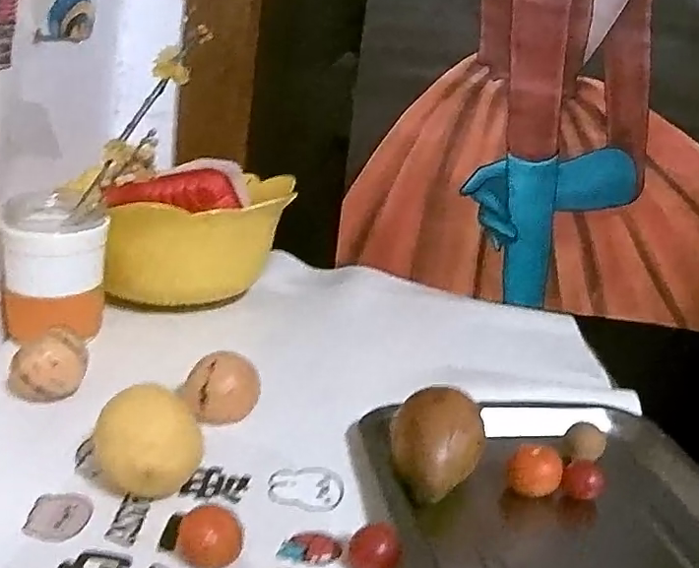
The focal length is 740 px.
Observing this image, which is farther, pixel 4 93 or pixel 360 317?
pixel 360 317

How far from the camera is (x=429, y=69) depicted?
94.7 centimetres

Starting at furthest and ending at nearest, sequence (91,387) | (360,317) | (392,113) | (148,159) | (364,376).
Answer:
(392,113)
(360,317)
(148,159)
(364,376)
(91,387)

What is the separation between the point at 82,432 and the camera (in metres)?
0.41

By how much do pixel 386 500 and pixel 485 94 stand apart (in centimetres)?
72.3

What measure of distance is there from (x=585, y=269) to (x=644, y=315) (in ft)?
0.41

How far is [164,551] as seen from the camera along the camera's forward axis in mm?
314

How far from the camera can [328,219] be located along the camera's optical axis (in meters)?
1.01

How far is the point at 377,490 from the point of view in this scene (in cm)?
38.7

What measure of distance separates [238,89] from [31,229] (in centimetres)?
32.0

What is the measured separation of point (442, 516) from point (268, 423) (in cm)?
13.6

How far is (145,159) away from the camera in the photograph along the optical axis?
1.916ft

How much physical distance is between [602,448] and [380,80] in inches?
25.71

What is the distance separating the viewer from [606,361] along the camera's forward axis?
42.38 inches

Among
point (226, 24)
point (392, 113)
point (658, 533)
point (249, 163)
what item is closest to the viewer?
point (658, 533)

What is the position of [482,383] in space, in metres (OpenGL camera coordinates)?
(0.102, -0.075, -0.549)

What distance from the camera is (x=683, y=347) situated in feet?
3.52

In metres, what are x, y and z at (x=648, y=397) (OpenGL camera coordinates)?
(0.480, -0.168, -1.095)

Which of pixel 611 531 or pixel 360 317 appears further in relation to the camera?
pixel 360 317

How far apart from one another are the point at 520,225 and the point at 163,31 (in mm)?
549

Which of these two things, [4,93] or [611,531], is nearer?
[611,531]

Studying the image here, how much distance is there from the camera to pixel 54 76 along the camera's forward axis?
58.0 centimetres

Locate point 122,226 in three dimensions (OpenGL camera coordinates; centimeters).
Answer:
(-17.8, 5.0, -56.1)
